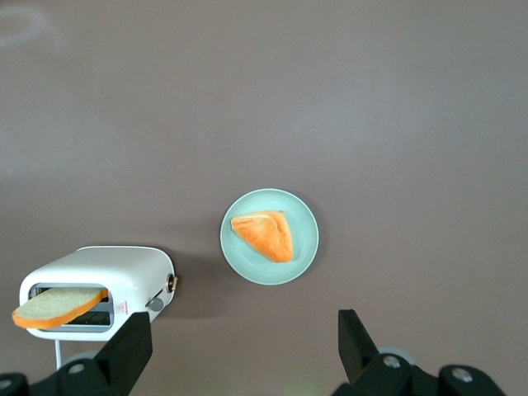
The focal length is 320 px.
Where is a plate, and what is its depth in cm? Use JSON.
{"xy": [248, 263], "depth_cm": 67.1}
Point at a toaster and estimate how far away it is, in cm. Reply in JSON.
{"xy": [138, 278], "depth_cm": 54.9}
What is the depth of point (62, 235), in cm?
70.0
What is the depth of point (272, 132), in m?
0.65
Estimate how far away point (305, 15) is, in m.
0.62
